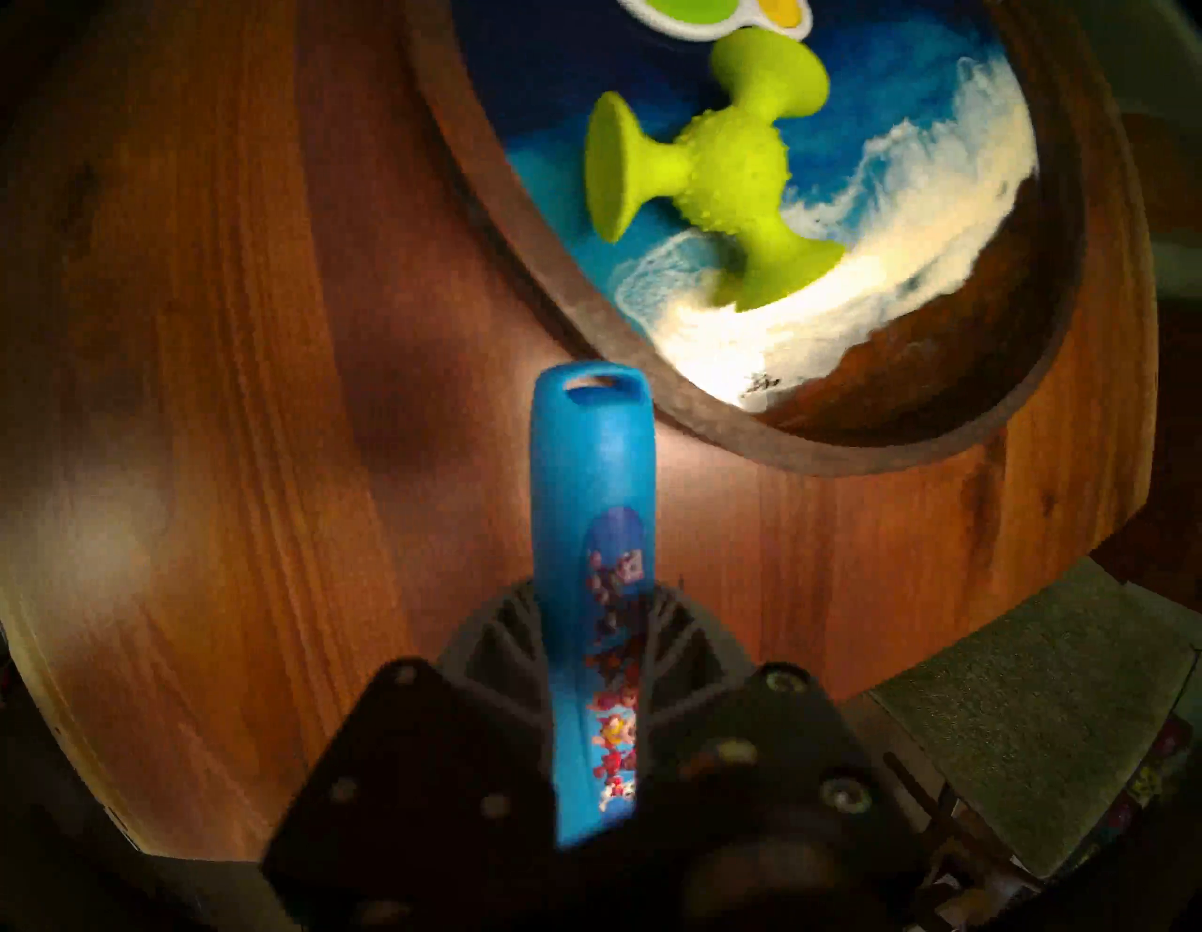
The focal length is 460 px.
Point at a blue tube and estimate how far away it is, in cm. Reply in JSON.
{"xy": [591, 489], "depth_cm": 9.9}
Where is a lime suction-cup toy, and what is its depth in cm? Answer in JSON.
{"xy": [716, 169], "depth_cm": 15.4}
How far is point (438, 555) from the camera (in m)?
0.21
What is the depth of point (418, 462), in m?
0.20
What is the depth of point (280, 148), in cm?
15.9
